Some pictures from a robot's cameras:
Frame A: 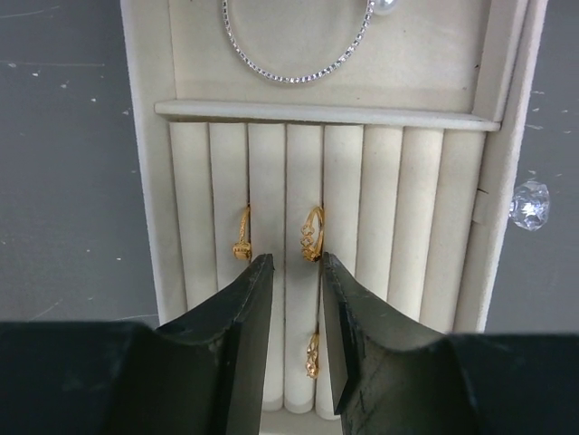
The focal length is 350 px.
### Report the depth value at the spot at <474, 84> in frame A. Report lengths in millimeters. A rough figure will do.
Maybe 135 mm.

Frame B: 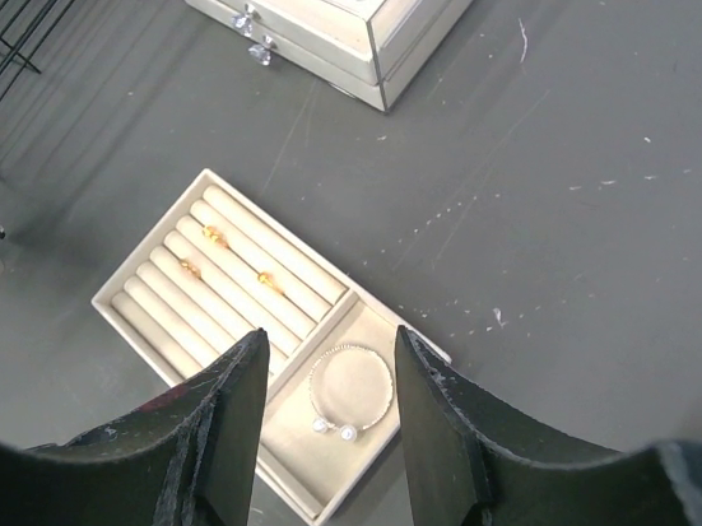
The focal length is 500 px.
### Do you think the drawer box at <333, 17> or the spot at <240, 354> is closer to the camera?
The closer one is the spot at <240, 354>.

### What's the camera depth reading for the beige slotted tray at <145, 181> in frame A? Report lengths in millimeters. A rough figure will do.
The beige slotted tray at <145, 181> in frame A sits about 138 mm away.

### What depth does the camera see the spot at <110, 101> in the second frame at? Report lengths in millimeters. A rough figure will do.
That's 450 mm.

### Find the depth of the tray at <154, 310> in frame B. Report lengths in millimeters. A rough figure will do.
That's 368 mm.

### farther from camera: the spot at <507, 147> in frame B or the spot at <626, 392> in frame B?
The spot at <507, 147> in frame B is further away.

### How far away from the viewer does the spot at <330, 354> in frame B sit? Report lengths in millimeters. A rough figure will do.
It's about 344 mm away.

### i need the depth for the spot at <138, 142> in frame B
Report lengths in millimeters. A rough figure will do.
Around 432 mm.

